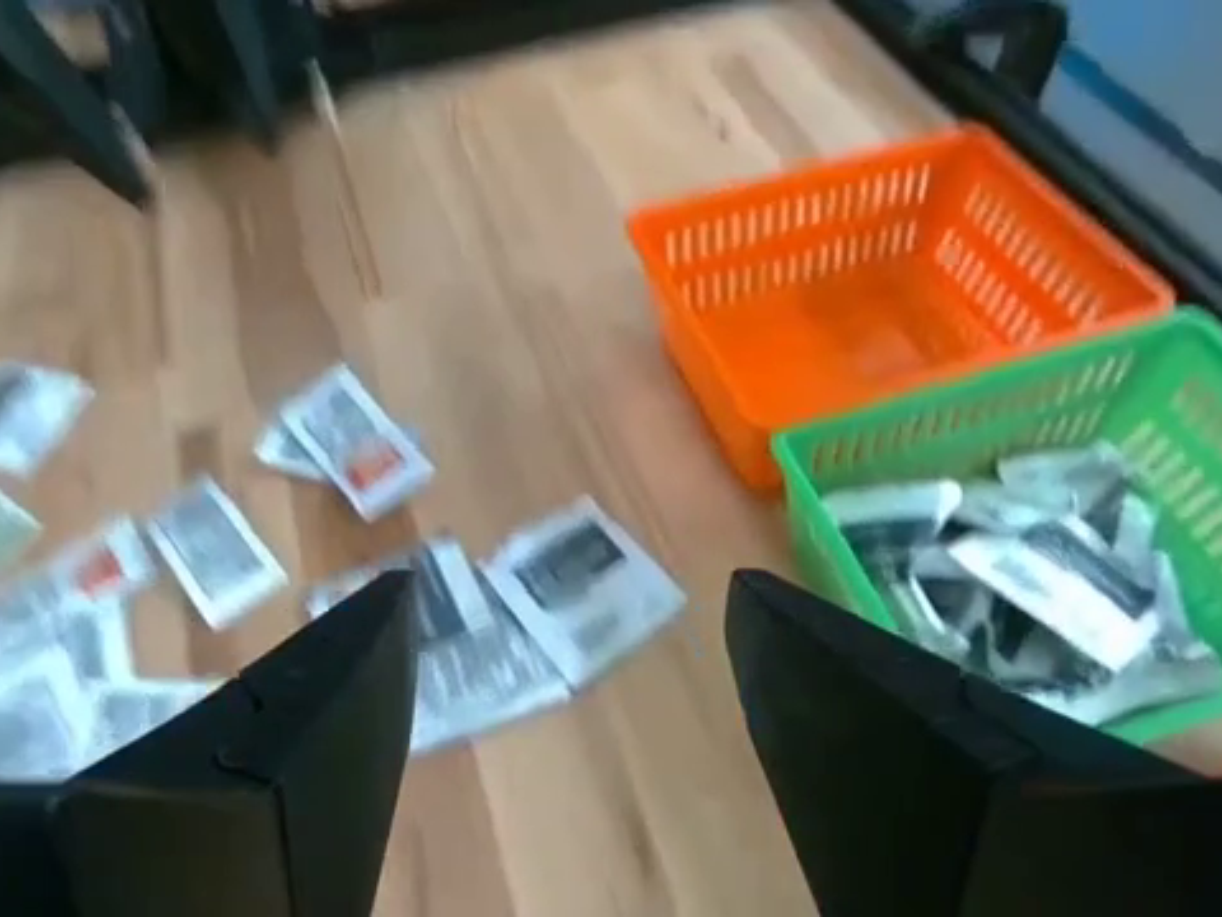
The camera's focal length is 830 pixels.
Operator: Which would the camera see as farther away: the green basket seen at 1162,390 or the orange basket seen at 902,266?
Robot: orange basket
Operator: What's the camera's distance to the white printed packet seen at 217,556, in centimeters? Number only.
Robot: 30.6
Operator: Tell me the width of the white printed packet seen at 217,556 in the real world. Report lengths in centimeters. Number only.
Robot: 3.2
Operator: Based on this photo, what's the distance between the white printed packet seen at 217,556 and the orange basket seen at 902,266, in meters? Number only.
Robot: 0.310
